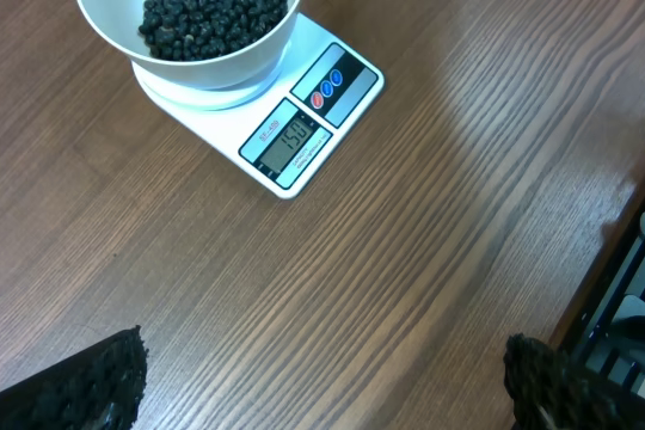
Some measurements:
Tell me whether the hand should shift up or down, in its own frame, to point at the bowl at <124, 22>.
Move up.

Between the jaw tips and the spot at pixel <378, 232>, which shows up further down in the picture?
The jaw tips are further down in the picture.

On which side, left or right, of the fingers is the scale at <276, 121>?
My answer: left.

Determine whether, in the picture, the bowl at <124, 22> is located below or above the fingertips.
The bowl at <124, 22> appears above the fingertips in the picture.

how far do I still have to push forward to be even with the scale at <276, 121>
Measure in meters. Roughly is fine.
0.27 meters more.

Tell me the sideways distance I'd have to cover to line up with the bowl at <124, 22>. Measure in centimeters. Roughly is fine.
Close to 17 centimeters to the left.

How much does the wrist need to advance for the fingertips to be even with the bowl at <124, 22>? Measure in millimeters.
Approximately 279 millimeters.

